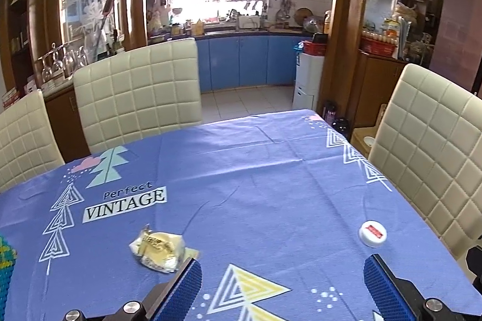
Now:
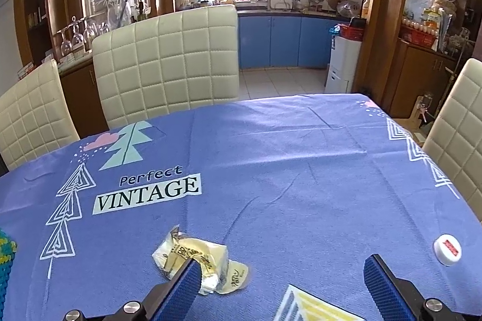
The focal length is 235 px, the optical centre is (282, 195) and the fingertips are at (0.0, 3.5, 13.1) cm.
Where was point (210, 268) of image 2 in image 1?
[170, 252]
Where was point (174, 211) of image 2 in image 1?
[146, 216]
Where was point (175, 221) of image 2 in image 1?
[146, 222]
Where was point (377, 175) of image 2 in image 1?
[309, 177]
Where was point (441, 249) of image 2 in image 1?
[364, 233]
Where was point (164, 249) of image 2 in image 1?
[138, 241]
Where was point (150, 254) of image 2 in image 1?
[128, 246]
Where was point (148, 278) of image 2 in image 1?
[128, 265]
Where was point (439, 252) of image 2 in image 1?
[363, 236]
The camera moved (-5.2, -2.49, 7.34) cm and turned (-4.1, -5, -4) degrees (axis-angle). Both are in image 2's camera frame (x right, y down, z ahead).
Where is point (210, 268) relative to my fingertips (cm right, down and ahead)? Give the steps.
Match in image 1: (170, 252)
Lens distortion: significant, but it mostly cancels in the depth
With the camera's turn undone = (170, 252) rotated by (4.1, 5, 4) degrees = (193, 226)
Shift in y = 226 - 268 = -42 px
Pixels from centre = 226 - 195 = 31 px
Depth = (focal length * move down - pixels from centre * move ahead) / shift = (235 * (-2.49) - 31 * 7.34) / (-42) = (-585.15 - 227.54) / (-42) = -812.69 / (-42) = 19.3 cm
Right of the camera ~ -6.4 cm
Down from the camera ~ 6.5 cm
Offset = (right, down, depth) - fingertips = (-6.4, 6.5, 19.3) - (0.0, 3.5, 13.1) = (-6.4, 3.0, 6.2) cm
Between the fingers? no
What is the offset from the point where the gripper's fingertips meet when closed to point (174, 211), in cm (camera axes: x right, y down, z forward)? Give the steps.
Match in image 1: (146, 216)
Lens distortion: significant, but it mostly cancels in the depth
With the camera's turn undone = (146, 216) rotated by (4.1, 5, 4) degrees = (172, 190)
Shift in y = 190 - 211 = -21 px
Pixels from centre = 190 - 195 = -5 px
Depth = (focal length * move down - pixels from centre * move ahead) / shift = (235 * (-2.49) - (-5) * 7.34) / (-21) = (-585.15 - (-36.7)) / (-21) = -548.45 / (-21) = 26.1 cm
Right of the camera ~ -13.0 cm
Down from the camera ~ 1.9 cm
Offset = (right, down, depth) - fingertips = (-13.0, 1.9, 26.1) - (0.0, 3.5, 13.1) = (-13.0, -1.6, 13.0) cm
Between the fingers? no
